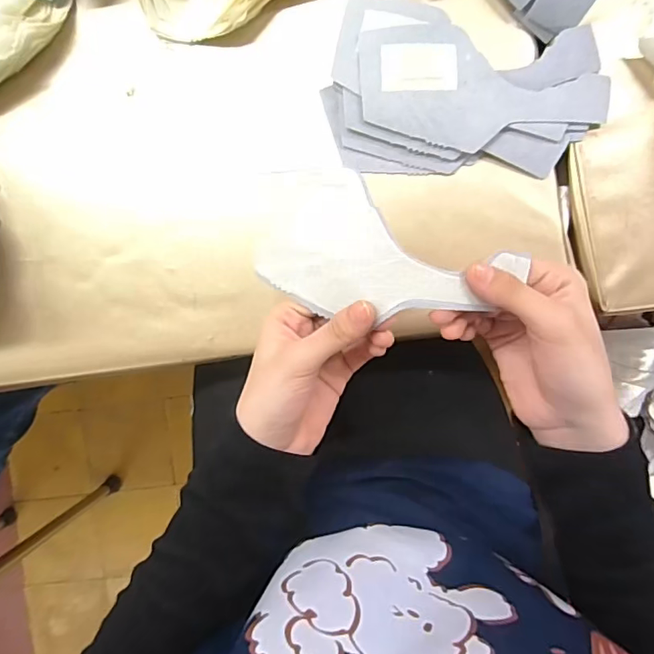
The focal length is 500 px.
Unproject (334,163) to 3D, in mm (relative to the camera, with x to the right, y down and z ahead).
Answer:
(6, -132, 382)

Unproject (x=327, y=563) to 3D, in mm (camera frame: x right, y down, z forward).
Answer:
(-1, 141, 325)

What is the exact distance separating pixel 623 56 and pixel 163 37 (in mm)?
351

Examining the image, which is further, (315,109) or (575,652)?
(315,109)

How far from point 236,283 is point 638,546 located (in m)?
0.322

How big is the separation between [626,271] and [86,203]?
0.426 metres

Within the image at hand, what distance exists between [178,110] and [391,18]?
181 mm

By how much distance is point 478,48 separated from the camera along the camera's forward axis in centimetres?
35.1

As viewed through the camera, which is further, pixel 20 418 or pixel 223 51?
pixel 20 418

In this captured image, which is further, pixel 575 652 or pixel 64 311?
pixel 64 311

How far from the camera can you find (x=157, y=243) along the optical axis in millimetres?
398

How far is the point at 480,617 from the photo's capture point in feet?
1.022

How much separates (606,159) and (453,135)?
11.5 cm

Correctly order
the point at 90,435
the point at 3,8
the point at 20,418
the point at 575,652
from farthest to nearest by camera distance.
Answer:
1. the point at 90,435
2. the point at 20,418
3. the point at 3,8
4. the point at 575,652

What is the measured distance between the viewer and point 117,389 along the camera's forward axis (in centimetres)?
121.2

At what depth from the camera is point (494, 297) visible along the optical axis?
27.0 cm

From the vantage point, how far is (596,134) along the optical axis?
1.177 feet

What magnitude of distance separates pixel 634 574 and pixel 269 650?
0.230 m

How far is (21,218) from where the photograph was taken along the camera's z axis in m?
0.402

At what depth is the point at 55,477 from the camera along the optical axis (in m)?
1.174

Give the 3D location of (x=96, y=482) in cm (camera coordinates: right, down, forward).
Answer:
(-53.3, 34.7, 118.4)

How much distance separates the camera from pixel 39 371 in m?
0.419

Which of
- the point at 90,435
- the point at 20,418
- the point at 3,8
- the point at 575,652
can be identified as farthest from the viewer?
the point at 90,435
